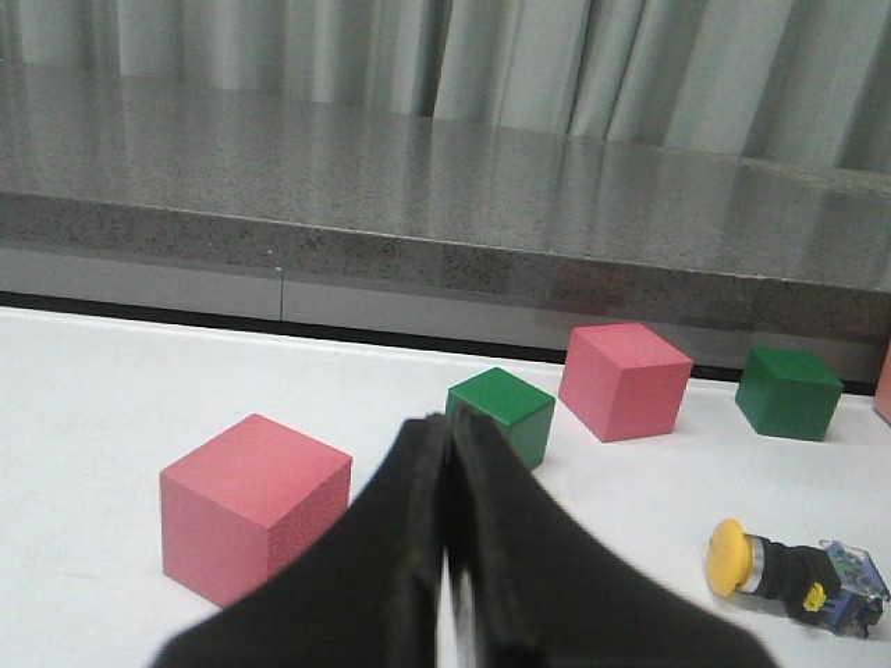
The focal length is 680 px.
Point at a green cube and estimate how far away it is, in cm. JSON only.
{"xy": [521, 409], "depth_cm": 40.4}
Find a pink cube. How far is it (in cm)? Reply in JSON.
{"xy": [252, 497], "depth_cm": 29.3}
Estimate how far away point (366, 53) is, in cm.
109.6
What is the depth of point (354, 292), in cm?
54.6
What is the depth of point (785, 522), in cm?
41.7
